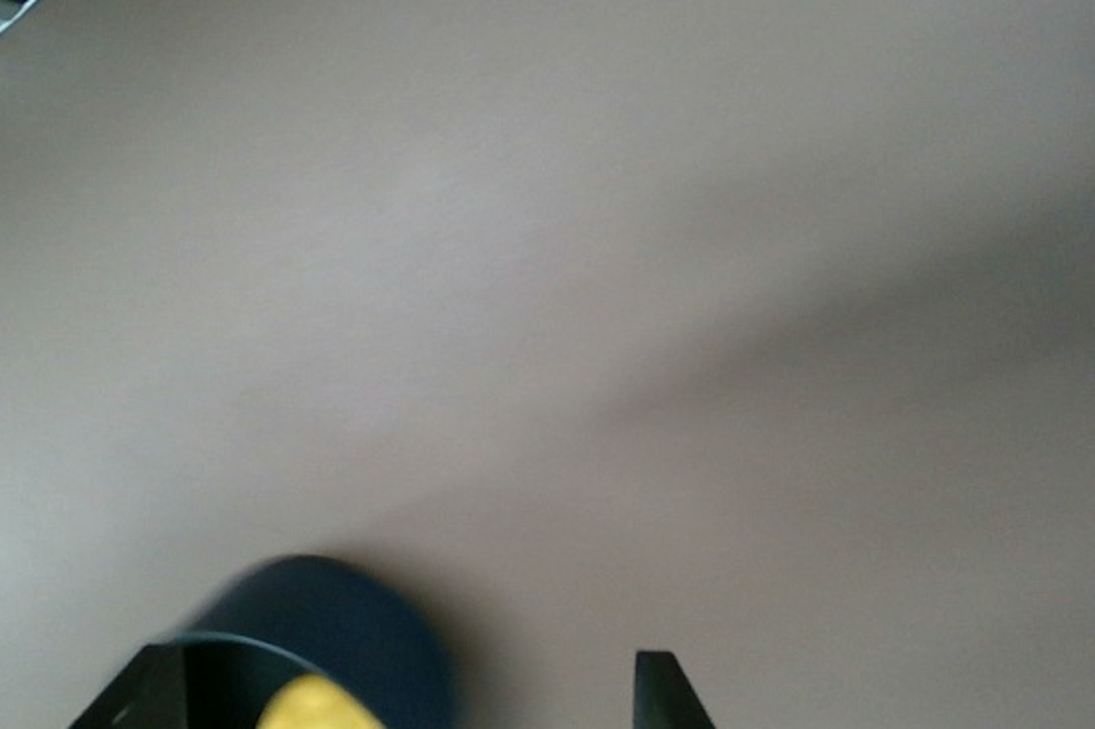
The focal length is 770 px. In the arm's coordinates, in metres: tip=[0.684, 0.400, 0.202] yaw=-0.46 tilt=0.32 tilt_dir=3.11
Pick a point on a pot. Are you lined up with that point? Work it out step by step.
Pot: at (393, 650)
Where the gripper would land: (564, 411)
Error right in the image ≈ -0.074 m
Error up in the image ≈ -0.115 m
Image right, in the arm's axes = (cos(yaw), sin(yaw)) = (cos(-0.46), sin(-0.46)) = (0.896, -0.444)
Image up, in the arm's axes = (-sin(yaw), cos(yaw)) = (0.444, 0.896)
Move = error right × image right + error up × image up = -0.074 × (0.896, -0.444) + (-0.115) × (0.444, 0.896) = (-0.117, -0.070) m
Goal = tip + move = (0.684, 0.400) + (-0.117, -0.070) = (0.567, 0.330) m
Length of the move = √((-0.117)² + (-0.070)²) = 0.136 m
Lined up (within 0.02 m)? 0.136 ≥ 0.02, so no
